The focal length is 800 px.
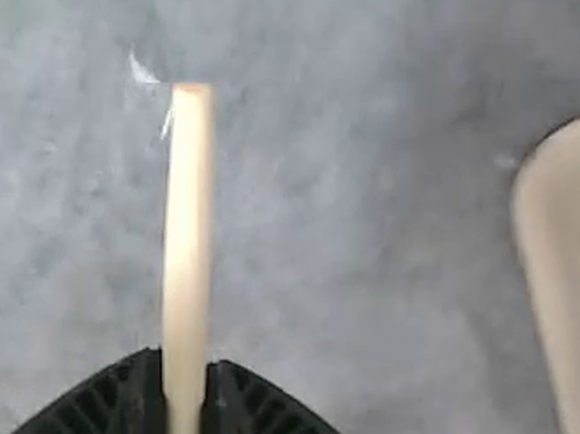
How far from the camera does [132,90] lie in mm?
178

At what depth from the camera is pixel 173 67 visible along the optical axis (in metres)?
0.177

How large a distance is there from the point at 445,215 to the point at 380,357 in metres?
0.042

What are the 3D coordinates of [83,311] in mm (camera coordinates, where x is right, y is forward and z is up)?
(-52, 199, -24)

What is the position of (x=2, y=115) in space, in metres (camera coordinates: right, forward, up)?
(-0.065, 0.178, 0.023)

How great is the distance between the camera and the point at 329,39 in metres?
0.178

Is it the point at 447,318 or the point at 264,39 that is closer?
the point at 264,39

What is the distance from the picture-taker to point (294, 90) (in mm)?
182

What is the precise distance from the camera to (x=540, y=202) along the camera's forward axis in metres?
0.184

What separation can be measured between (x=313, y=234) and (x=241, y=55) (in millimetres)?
47

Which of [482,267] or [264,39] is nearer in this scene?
[264,39]

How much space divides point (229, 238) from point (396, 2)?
0.066m

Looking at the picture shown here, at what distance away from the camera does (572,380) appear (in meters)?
0.200

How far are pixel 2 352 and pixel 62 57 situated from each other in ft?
0.261

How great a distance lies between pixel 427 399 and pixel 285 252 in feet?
0.194

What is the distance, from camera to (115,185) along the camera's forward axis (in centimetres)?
18.7

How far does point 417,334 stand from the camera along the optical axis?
21.0 cm

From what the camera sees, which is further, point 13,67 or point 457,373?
point 457,373

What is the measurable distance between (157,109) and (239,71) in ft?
0.068

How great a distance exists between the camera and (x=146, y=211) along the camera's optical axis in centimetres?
19.0

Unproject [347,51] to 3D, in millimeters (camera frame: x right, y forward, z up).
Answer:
(12, 180, 36)
